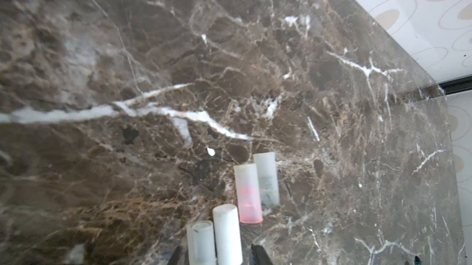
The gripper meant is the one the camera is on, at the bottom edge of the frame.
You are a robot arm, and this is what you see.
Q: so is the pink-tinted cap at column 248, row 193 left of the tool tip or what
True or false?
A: false
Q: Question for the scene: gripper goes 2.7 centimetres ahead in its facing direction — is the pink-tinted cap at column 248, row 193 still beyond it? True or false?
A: true
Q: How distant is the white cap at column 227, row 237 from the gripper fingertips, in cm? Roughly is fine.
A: About 2 centimetres straight-line.
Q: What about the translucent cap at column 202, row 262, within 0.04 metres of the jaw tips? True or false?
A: true
